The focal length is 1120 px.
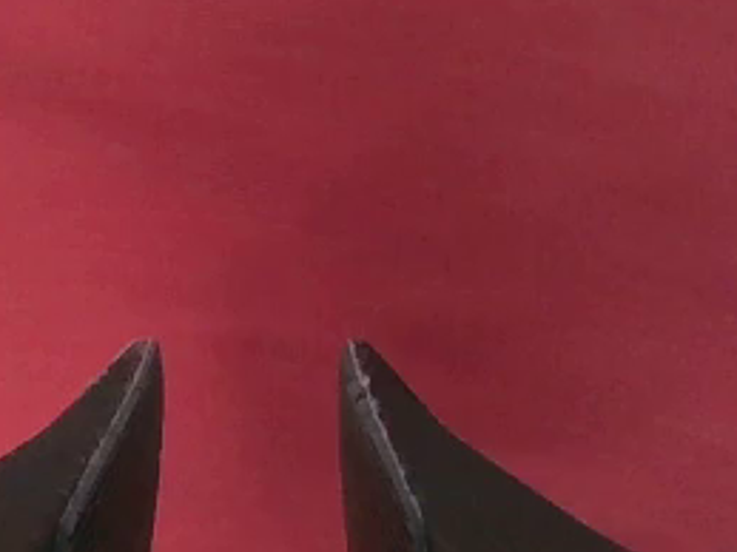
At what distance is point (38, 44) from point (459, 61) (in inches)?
2.49

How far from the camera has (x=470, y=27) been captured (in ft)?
0.505

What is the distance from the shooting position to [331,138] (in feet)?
0.538

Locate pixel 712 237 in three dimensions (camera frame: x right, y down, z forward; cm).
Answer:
(4.8, -0.6, 16.1)

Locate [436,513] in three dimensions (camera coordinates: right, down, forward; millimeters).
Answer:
(5, 19, 90)

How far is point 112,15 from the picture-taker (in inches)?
6.31

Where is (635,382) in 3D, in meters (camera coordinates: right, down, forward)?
(0.039, 0.015, 0.170)

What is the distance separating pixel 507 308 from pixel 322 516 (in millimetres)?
52

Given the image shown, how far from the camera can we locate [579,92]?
0.156m

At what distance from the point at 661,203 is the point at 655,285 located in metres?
0.013

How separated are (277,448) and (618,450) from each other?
55mm

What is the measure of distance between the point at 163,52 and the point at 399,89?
0.116 feet

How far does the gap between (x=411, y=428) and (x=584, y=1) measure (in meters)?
0.069

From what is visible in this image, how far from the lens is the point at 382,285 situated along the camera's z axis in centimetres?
17.3

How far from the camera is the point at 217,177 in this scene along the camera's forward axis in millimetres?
169

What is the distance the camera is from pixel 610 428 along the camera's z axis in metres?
0.172

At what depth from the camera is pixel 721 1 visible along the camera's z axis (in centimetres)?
14.8

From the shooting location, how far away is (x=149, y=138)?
168 millimetres
